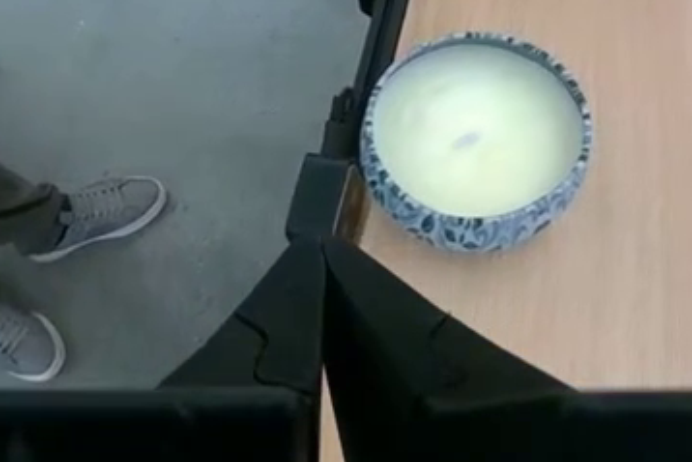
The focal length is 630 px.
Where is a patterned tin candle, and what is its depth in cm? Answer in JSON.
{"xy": [482, 142], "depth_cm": 17.9}
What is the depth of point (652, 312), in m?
0.173
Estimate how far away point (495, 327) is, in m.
0.180
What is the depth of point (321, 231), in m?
0.312
